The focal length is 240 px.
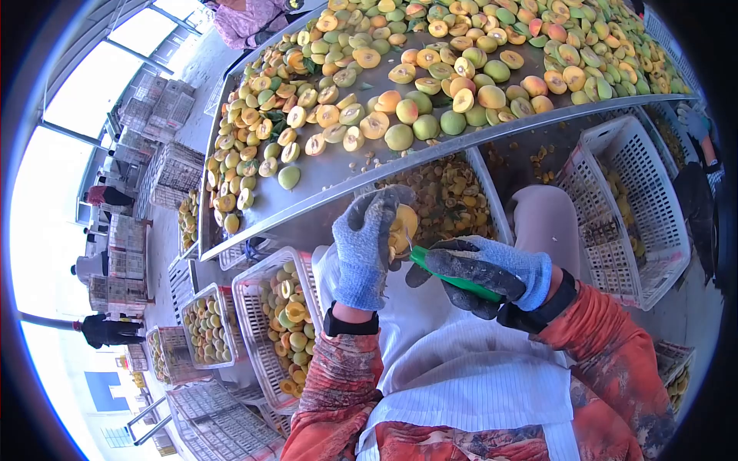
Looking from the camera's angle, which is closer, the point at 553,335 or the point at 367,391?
the point at 553,335

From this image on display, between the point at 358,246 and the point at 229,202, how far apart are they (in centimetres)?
65.2

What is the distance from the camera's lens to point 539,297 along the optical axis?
0.635 feet

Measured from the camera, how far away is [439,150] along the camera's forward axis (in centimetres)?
39.8

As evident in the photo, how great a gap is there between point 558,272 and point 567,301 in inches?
1.32

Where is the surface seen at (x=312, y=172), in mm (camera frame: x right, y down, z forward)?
(-151, -163, 575)

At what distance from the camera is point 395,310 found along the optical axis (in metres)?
0.428

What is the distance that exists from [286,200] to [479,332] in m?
0.548

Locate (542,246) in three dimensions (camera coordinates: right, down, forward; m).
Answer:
(0.282, 0.016, 0.315)

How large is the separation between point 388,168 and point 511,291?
12.24 inches

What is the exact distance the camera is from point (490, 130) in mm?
367

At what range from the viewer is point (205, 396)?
0.646 m

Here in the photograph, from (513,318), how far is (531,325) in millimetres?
27

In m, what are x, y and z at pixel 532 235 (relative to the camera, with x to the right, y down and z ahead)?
(0.282, -0.002, 0.346)

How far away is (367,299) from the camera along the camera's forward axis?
0.238 meters

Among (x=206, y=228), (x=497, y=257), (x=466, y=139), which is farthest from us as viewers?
(x=206, y=228)

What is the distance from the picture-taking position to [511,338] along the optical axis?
0.944 ft

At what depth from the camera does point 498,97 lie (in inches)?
14.26

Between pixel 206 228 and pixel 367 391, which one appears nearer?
pixel 367 391

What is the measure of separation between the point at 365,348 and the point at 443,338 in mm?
138

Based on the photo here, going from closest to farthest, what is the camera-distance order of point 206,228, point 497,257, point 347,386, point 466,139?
1. point 497,257
2. point 347,386
3. point 466,139
4. point 206,228

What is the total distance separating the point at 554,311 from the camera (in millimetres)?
190

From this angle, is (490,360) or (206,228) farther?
(206,228)
